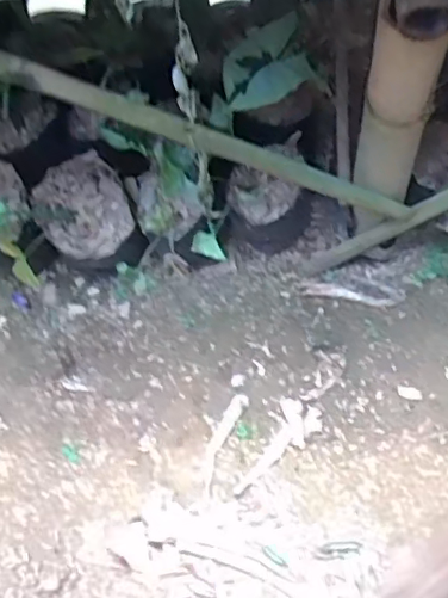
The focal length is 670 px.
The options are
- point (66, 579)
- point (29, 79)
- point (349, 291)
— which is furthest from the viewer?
point (349, 291)

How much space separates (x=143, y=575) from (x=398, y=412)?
0.364 metres

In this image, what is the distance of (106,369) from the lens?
927 millimetres

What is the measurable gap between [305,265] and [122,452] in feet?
1.136

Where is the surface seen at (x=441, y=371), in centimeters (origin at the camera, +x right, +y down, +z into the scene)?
(28.2, 9.3, 87.6)

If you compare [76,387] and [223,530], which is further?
[76,387]

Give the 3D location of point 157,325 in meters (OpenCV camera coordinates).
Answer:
(-0.090, 0.034, 0.933)

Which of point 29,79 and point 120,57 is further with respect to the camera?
point 120,57

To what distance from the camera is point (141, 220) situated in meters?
0.871

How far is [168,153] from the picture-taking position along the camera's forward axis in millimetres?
831

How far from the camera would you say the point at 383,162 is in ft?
2.289

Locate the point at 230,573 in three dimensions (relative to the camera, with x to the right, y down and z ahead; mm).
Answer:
(8, 315, 815)

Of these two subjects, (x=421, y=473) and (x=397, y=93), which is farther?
(x=421, y=473)

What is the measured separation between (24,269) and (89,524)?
0.322m

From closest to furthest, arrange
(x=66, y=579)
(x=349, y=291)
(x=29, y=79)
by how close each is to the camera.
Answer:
(x=29, y=79) → (x=66, y=579) → (x=349, y=291)

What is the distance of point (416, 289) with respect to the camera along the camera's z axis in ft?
2.994

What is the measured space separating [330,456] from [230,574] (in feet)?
0.590

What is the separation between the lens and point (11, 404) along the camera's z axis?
3.007 ft

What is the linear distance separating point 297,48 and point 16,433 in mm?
605

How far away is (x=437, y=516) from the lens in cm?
81.9

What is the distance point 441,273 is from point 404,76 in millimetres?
391

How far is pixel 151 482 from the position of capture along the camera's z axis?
0.864m

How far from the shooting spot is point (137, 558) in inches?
32.57
